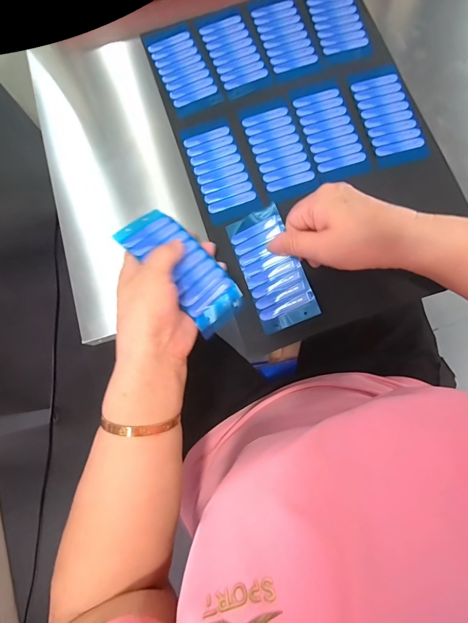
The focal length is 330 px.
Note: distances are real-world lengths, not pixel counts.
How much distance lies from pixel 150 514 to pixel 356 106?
17.35 inches

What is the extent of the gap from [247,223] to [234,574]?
0.910 feet

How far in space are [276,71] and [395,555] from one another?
44.4cm

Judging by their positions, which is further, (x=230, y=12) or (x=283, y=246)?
(x=230, y=12)

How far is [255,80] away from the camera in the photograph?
0.370 meters

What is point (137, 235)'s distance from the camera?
0.949 ft

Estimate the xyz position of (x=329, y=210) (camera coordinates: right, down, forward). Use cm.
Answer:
(7.5, -8.0, 25.8)

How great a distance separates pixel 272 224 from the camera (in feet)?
1.061

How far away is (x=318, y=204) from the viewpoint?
0.872 feet

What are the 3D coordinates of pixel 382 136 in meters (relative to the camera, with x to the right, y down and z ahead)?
(0.157, -0.186, 0.346)

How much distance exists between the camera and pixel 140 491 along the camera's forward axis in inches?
9.67

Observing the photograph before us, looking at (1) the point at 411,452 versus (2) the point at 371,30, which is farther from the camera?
(2) the point at 371,30

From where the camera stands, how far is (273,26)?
0.383m

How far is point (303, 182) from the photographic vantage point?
0.342 metres

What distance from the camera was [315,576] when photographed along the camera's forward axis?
15.6cm

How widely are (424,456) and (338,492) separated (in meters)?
0.053

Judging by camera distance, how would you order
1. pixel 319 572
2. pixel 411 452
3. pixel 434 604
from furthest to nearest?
pixel 411 452
pixel 319 572
pixel 434 604

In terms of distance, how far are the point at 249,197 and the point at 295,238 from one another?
8.3 cm

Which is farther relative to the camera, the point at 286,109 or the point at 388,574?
the point at 286,109

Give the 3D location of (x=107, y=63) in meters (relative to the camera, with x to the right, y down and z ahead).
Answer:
(-0.218, -0.429, 0.562)

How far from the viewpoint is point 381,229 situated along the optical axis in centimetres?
23.9

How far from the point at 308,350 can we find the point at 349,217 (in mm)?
298

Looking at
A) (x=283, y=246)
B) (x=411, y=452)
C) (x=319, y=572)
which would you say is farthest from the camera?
(x=283, y=246)
